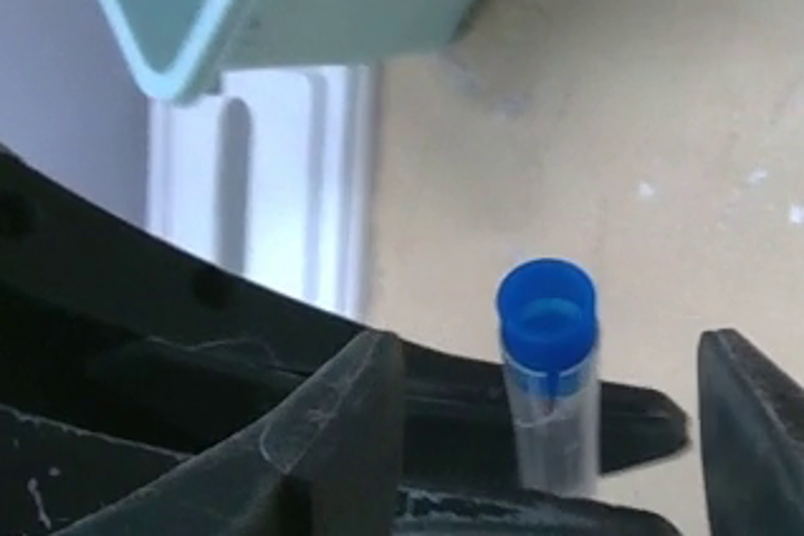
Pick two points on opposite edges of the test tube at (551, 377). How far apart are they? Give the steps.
Physical span ≈ 1.2 cm
Edges: (505, 381), (598, 373)
Span in pixels = √((598 − 505)² + (381 − 373)²) = 93 px
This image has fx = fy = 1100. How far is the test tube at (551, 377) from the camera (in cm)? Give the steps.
Distance from the camera = focal length × physical span ÷ span in pixels = 1100 × 1.2 ÷ 93 = 14.2 cm
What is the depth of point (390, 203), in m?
0.568
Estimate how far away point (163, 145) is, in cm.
70.5
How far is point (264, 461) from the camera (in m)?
0.095
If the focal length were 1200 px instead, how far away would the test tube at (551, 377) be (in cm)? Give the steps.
Distance from the camera = focal length × physical span ÷ span in pixels = 1200 × 1.2 ÷ 93 = 15.5 cm
